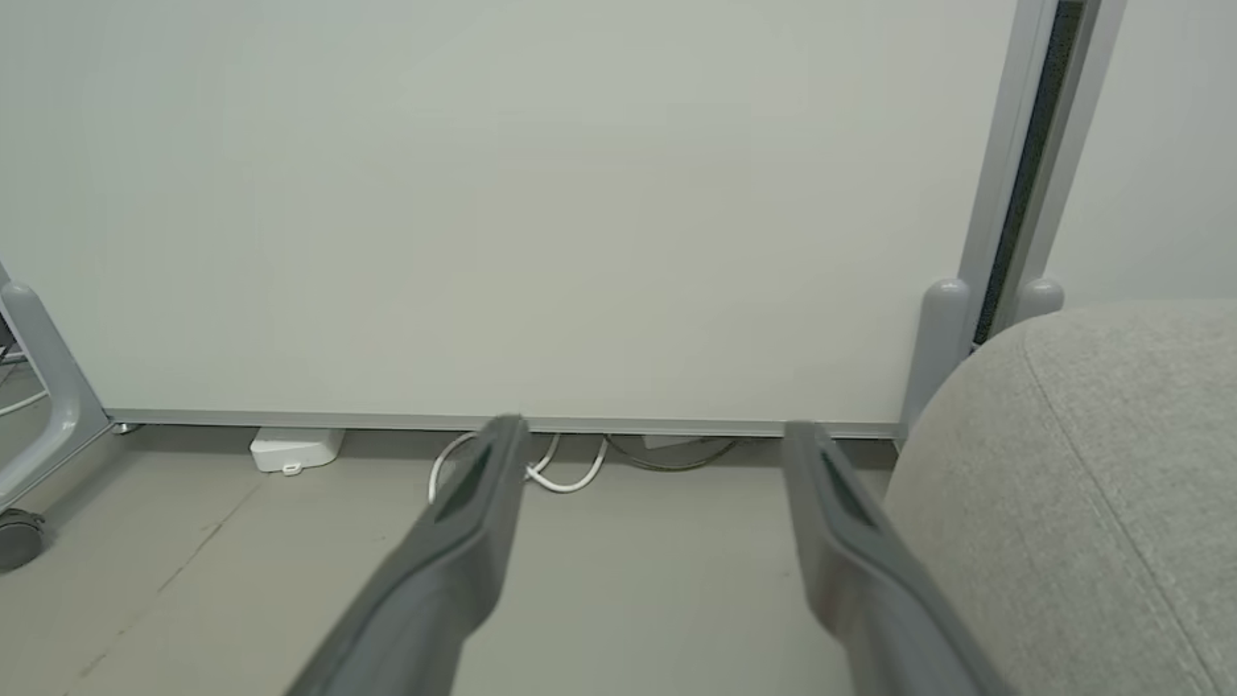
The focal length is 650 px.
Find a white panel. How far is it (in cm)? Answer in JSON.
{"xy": [482, 172], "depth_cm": 56.6}
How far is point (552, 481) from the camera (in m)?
0.750
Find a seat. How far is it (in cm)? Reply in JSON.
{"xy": [1208, 489], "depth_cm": 20.3}
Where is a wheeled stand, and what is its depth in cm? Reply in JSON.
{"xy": [8, 539], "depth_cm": 65.4}
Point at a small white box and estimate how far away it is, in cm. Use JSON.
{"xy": [296, 448], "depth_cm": 77.7}
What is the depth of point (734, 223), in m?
0.574
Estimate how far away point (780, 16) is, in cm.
47.9
